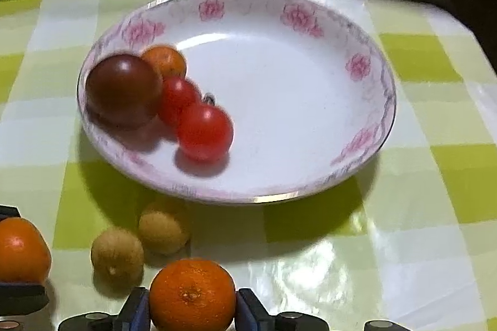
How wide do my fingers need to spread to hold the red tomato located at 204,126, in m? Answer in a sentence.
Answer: For the red tomato located at 204,126, the width is 0.028 meters.
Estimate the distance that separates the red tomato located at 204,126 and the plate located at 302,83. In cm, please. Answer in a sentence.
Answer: Taking depth into account, the red tomato located at 204,126 and the plate located at 302,83 are 8.6 centimeters apart.
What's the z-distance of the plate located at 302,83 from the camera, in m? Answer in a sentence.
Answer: Measured from the camera, the plate located at 302,83 is 0.248 meters away.
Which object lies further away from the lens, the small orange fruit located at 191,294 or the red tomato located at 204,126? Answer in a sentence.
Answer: Measured from the camera, the farther of the small orange fruit located at 191,294 and the red tomato located at 204,126 is the red tomato.
